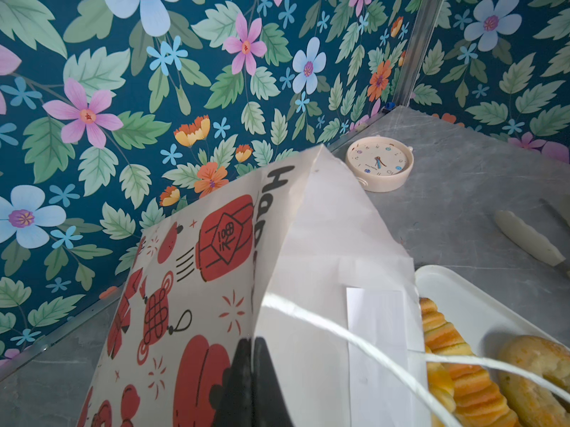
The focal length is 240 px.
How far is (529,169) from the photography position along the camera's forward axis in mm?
524

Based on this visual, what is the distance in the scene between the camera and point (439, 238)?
43.5cm

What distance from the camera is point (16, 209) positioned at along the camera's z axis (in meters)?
0.25

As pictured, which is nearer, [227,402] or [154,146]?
[227,402]

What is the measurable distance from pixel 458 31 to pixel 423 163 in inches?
11.55

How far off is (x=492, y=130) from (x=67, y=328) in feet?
3.19

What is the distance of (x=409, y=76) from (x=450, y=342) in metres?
0.62

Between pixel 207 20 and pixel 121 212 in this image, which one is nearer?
pixel 207 20

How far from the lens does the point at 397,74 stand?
67.8 cm

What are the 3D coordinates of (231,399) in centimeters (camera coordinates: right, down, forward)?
(-1.4, 4.6, 6.1)

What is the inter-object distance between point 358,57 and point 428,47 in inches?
8.84

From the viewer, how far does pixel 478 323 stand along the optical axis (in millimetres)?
348

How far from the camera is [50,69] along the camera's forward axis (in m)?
0.22

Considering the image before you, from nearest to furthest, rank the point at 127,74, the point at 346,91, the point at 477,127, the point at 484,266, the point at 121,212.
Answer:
the point at 127,74 < the point at 121,212 < the point at 484,266 < the point at 346,91 < the point at 477,127

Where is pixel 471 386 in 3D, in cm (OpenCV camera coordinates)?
(19.5, 17.2, 28.0)

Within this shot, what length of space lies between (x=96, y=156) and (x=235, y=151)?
0.720ft

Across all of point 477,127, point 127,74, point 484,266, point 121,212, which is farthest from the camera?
point 477,127

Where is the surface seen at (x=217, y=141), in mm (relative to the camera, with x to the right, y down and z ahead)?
(-119, -116, 402)

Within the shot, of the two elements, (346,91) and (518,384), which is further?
(346,91)

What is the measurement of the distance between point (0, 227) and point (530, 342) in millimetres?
635

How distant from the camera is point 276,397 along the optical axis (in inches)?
2.45

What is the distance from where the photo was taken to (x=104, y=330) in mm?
341

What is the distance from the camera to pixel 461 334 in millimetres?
340
